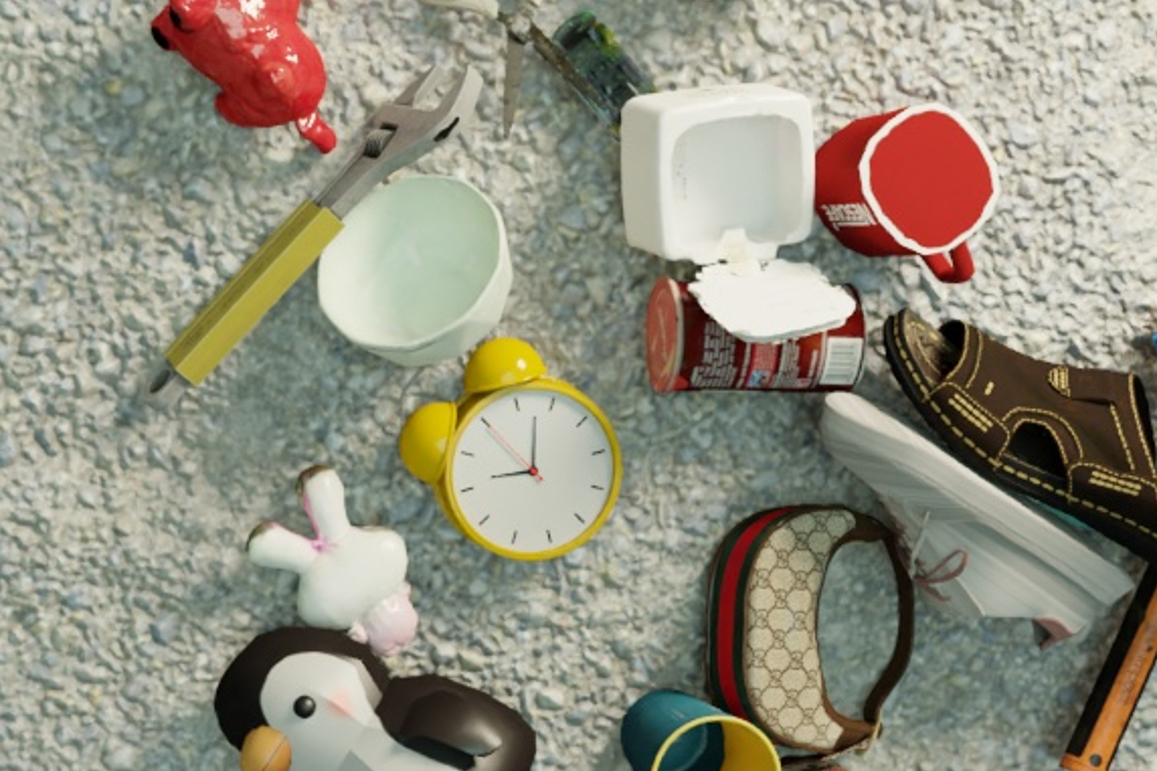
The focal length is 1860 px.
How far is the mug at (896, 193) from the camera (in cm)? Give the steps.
Edge pixels: (815, 193), (997, 193)
Real span ≈ 11.1 cm
Span in the image = 997 − 815 = 182 px
Depth = focal length × real span ÷ span in the image = 1860 × 11.1 ÷ 182 = 113.4 cm
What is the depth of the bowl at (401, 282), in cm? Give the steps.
Edge pixels: (316, 271), (511, 271)
Real span ≈ 11.5 cm
Span in the image = 511 − 316 = 195 px
Depth = focal length × real span ÷ span in the image = 1860 × 11.5 ÷ 195 = 109.7 cm
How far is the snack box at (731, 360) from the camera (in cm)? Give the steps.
Edge pixels: (645, 335), (867, 335)
Real span ≈ 13.6 cm
Span in the image = 867 − 645 = 222 px
Depth = focal length × real span ÷ span in the image = 1860 × 13.6 ÷ 222 = 113.9 cm
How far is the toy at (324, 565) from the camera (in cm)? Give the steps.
Edge pixels: (267, 521), (398, 652)
Real span ≈ 11.2 cm
Span in the image = √((398 − 267)² + (652 − 521)²) = 185 px
Depth = focal length × real span ÷ span in the image = 1860 × 11.2 ÷ 185 = 112.6 cm
